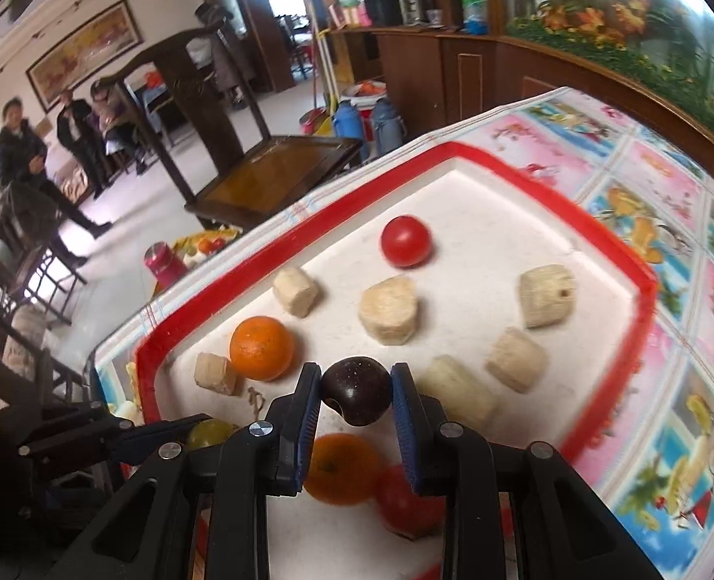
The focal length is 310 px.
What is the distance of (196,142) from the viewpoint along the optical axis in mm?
2512

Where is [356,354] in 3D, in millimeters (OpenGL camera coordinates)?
(0, -35, -164)

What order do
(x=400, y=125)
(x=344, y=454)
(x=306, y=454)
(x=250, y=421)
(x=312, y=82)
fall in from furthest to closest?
1. (x=312, y=82)
2. (x=400, y=125)
3. (x=250, y=421)
4. (x=344, y=454)
5. (x=306, y=454)

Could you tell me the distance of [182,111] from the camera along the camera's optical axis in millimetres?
653

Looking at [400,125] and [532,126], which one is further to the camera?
[400,125]

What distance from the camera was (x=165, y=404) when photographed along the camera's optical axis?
15.8 cm

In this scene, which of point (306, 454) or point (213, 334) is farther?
point (213, 334)

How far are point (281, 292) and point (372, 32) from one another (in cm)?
157.4

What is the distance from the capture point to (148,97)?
2119mm

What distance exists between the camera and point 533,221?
19.7cm

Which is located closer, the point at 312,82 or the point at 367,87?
the point at 367,87

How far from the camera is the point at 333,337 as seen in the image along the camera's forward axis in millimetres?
173

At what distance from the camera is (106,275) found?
1520mm

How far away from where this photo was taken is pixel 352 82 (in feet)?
5.396

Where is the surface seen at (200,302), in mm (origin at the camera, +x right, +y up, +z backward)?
(-100, -8, -177)

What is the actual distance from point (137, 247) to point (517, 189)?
2107 millimetres

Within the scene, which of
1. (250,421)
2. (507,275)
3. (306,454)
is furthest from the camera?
(507,275)

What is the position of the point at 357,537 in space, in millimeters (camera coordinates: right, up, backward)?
(1, -115, -108)

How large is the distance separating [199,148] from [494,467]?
10.025 ft

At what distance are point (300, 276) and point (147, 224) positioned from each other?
2177mm

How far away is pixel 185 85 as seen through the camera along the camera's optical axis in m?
0.619

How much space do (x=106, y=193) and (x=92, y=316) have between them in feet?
6.864

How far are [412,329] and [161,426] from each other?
13.5cm
